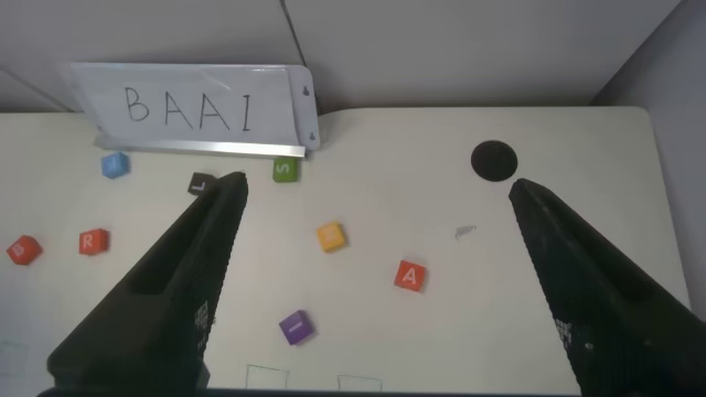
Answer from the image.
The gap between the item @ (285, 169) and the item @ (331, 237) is 7.7 centimetres.
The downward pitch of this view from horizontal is 71°.
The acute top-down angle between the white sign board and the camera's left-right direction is 6°.
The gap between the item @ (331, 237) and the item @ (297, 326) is 7.5 centimetres.
